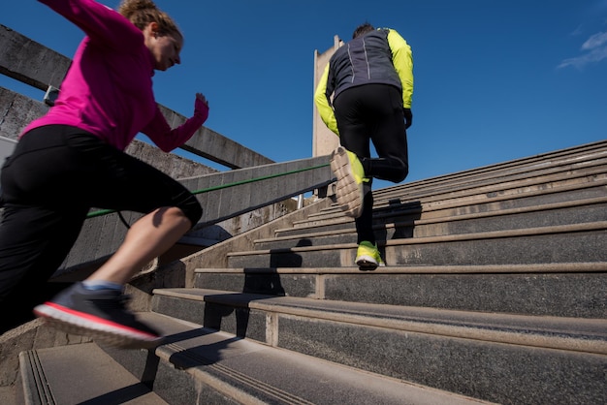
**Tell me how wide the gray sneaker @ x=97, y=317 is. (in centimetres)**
11.2 cm

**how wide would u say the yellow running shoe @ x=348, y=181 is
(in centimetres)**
12.4 cm

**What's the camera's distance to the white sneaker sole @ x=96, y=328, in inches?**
29.7 in

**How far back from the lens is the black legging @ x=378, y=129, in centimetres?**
151.9 cm

